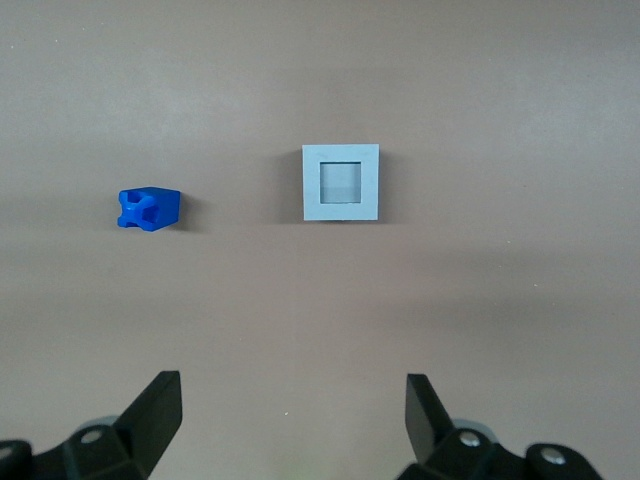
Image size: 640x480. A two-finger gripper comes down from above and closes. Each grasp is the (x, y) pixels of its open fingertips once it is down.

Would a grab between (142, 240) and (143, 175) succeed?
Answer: Yes

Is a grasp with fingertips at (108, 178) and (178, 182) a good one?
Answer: No

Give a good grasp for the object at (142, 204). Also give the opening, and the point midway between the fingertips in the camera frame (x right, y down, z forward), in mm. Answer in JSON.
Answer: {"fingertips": [[127, 234], [162, 185]], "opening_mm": 80, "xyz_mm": [-228, -38, 486]}

